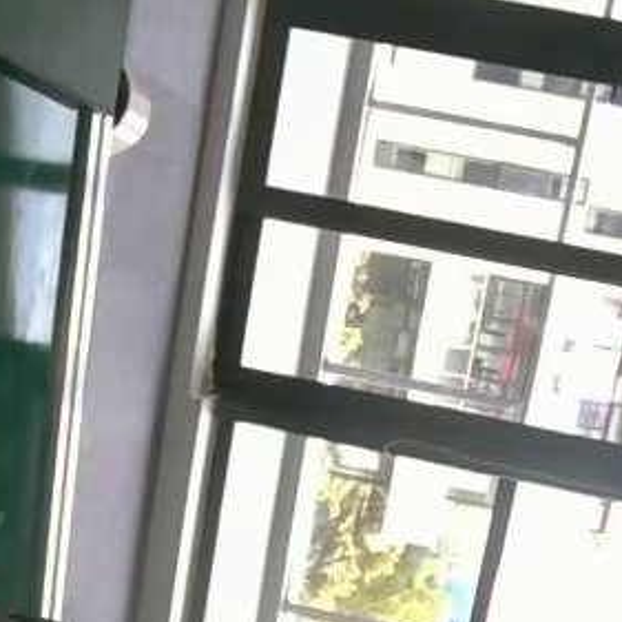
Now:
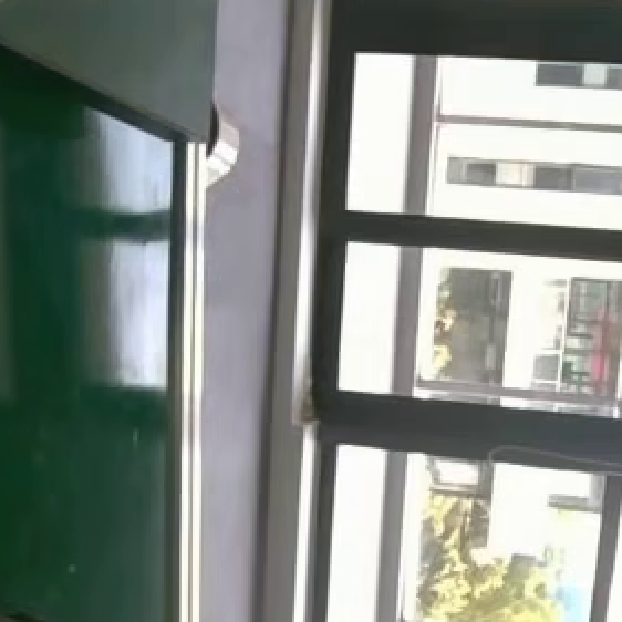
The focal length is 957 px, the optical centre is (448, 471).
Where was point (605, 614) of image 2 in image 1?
[486, 610]
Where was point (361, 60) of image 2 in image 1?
[296, 36]
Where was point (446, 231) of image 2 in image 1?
[365, 218]
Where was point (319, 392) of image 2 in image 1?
[221, 367]
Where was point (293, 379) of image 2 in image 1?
[195, 350]
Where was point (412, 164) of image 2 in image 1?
[340, 144]
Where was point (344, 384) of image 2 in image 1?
[247, 360]
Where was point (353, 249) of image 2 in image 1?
[269, 225]
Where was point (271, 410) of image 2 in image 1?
[169, 380]
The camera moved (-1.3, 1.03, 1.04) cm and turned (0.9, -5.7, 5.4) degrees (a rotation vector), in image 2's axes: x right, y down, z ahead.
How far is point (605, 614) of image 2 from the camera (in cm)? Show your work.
Match in image 1: (486, 610)
Lens distortion: small
Without the rotation = (486, 610) rotated by (-0.9, 5.7, -5.4) degrees = (596, 618)
Disparity in x = 596 - 605 = -9 px, too small to triangulate
Estimated depth ≈ 189.5 cm
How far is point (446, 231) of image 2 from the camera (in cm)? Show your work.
Match in image 1: (365, 218)
Lens distortion: small
Without the rotation = (365, 218) rotated by (-0.9, 5.7, -5.4) degrees = (438, 240)
Disparity in y = 240 - 231 = 9 px, too small to triangulate
Estimated depth ≈ 186.7 cm
